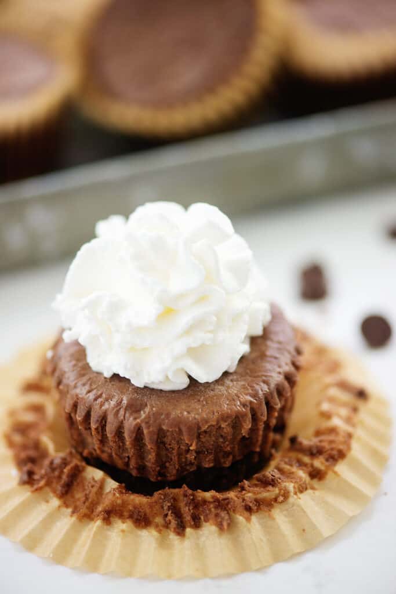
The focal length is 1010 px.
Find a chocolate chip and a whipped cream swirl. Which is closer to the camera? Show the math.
Chocolate chip: at (313, 282), depth ≈ 30.0 cm
Whipped cream swirl: at (164, 296), depth ≈ 21.1 cm
Comparison: 21.1 < 30.0
Closer: whipped cream swirl
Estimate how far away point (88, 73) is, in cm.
36.4
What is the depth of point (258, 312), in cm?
22.5
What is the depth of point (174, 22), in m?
0.365
